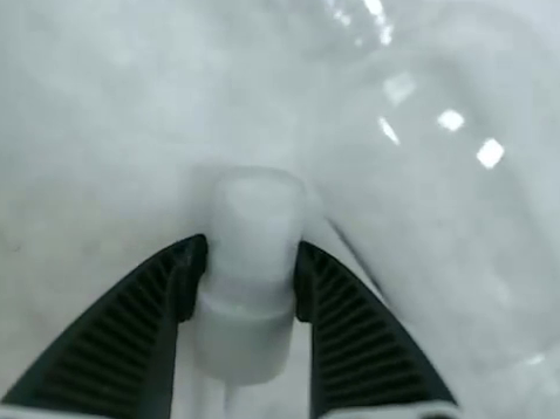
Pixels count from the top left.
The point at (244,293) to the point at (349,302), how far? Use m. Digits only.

0.027

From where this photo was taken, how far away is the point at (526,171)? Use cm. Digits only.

11.7

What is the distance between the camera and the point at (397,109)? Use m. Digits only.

0.112

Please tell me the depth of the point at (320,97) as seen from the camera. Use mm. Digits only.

113

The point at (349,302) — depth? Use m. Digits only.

0.111

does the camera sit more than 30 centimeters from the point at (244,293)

No

